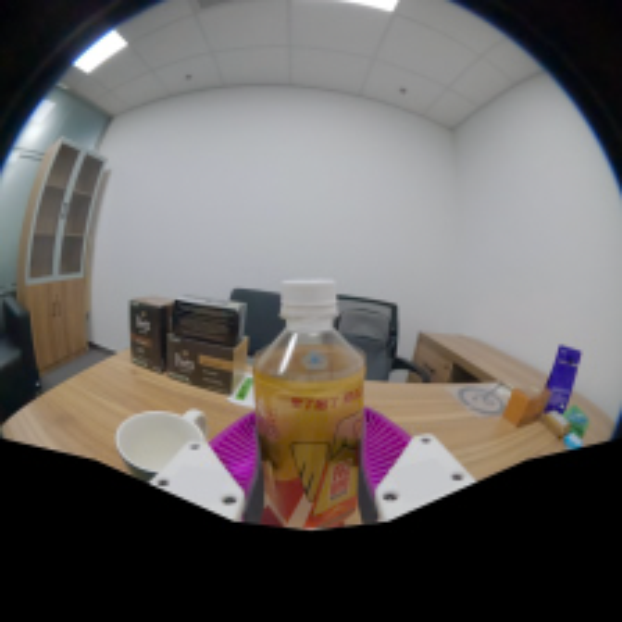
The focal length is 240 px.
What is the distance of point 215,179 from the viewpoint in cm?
147.7

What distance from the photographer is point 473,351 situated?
3.428 feet

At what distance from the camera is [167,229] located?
4.922 feet

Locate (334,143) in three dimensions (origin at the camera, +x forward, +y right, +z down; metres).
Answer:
(1.502, 0.166, -1.251)

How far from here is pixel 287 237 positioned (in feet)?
5.205

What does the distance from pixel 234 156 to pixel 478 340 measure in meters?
2.167

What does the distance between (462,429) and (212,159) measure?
203.4 cm

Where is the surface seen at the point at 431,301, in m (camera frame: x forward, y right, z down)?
(1.727, 0.926, -0.065)

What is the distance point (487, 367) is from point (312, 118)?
200.0cm

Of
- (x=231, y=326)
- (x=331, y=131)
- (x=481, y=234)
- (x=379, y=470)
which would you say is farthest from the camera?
(x=331, y=131)

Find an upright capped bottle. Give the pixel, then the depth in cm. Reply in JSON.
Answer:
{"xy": [309, 404], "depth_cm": 9.1}

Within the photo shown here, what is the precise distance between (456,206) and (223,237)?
6.127 feet

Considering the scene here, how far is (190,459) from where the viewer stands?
0.074m

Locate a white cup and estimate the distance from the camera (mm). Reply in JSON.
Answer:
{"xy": [156, 440], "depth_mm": 186}

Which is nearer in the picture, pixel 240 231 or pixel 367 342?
pixel 367 342

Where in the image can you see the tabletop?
[84,412]

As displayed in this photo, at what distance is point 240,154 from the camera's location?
4.794 feet

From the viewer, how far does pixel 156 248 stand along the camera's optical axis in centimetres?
151.2

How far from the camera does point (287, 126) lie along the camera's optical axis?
4.763ft

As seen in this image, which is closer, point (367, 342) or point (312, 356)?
point (312, 356)
